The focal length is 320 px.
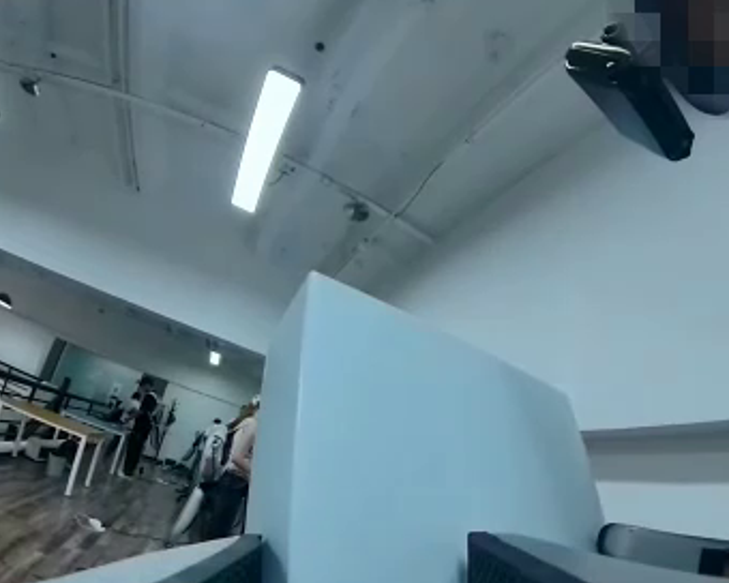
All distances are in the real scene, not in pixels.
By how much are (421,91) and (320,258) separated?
2.06 meters

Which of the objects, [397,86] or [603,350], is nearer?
[603,350]

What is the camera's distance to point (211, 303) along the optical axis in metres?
3.28

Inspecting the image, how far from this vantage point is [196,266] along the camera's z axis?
335.9cm

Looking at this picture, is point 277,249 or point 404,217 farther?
point 277,249

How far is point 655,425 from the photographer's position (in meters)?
0.73

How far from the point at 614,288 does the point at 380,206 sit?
1.70 m

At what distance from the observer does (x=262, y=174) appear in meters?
2.20

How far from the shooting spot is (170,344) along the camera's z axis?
504.1 centimetres

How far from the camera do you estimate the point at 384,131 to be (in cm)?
230.2

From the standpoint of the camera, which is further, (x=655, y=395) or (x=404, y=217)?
(x=404, y=217)

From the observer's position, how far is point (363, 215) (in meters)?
2.37

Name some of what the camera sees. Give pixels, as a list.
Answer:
- folder [391,545]

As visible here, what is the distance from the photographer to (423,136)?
7.376 ft

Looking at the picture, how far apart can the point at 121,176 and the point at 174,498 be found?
4344mm

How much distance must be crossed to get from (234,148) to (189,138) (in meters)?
0.46

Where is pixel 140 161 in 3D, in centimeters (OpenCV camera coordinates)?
(-226.9, -145.3, 301.9)

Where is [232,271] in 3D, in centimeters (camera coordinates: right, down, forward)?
(-145.3, -26.3, 353.2)
